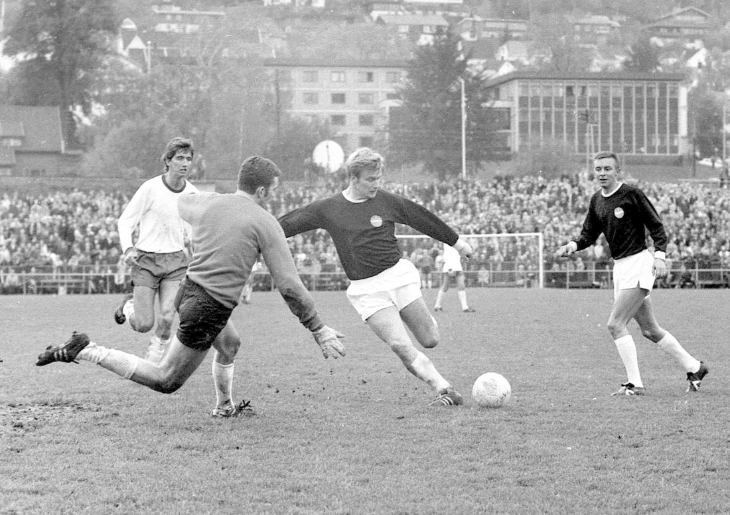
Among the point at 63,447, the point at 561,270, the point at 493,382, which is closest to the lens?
the point at 63,447

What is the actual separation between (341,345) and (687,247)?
30.1 meters

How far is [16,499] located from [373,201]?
3.91 meters

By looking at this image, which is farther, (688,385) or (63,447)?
(688,385)

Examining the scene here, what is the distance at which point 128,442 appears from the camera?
6.48 m

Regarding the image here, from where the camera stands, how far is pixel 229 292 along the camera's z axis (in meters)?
6.48

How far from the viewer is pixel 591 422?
7.21 m

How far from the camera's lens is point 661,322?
56.9ft

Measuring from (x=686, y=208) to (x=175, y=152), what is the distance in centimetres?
3352

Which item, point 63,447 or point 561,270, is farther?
point 561,270

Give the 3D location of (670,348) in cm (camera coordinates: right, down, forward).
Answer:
(278, 82, 898)

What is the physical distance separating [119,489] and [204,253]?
5.84 feet

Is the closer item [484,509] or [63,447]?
[484,509]

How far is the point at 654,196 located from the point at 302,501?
38728 millimetres

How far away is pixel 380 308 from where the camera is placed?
7.97 metres

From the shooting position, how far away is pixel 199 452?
6.20 metres

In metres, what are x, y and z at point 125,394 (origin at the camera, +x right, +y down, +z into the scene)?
(-2.10, 1.20, 8.65)

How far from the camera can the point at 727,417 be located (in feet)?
24.2

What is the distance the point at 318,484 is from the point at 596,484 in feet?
4.96

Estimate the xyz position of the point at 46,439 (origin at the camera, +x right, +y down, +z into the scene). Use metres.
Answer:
(-2.11, 1.21, 6.54)

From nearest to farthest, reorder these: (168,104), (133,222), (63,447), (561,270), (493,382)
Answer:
(63,447), (493,382), (133,222), (561,270), (168,104)

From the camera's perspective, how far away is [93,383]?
9352 millimetres

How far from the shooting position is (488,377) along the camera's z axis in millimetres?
7875
